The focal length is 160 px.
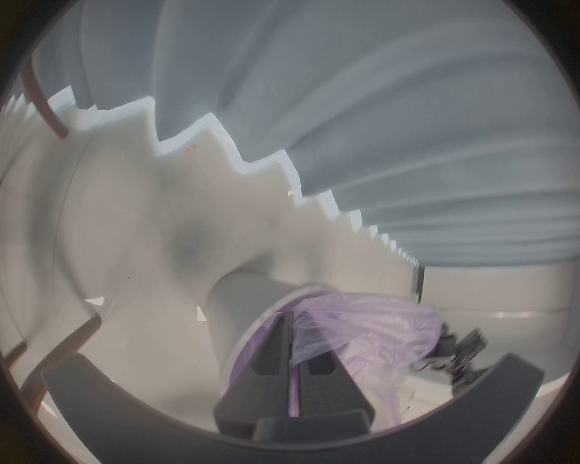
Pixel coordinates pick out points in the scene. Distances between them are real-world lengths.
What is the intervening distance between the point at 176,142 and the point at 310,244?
487mm

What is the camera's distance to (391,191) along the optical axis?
40.0 cm

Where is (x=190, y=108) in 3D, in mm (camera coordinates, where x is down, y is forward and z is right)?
(-244, 223, -196)

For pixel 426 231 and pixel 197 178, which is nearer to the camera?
pixel 197 178

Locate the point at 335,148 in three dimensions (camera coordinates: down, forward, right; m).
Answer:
(-0.200, 0.336, 0.106)

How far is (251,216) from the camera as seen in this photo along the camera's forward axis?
0.40m

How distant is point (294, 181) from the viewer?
483 millimetres

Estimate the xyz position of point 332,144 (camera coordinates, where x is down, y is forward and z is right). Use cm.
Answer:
(-21.0, 33.6, 9.9)

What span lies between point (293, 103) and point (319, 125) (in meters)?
0.13

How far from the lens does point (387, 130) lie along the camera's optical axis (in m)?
0.24

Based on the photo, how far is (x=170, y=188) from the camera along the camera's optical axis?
0.28 meters

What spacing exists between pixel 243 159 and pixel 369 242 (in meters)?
0.75

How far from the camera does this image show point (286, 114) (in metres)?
0.23

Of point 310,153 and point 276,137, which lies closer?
point 276,137

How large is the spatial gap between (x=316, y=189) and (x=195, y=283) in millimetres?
390

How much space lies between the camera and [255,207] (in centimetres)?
40.3

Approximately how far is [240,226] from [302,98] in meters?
0.30

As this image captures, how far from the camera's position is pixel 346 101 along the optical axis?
229 millimetres

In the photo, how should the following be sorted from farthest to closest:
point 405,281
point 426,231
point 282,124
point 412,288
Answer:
point 412,288
point 405,281
point 426,231
point 282,124

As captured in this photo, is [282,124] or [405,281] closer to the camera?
[282,124]

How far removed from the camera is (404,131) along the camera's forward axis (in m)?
0.22

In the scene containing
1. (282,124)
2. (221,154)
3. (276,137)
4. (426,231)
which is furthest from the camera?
(426,231)

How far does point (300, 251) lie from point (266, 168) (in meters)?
0.28
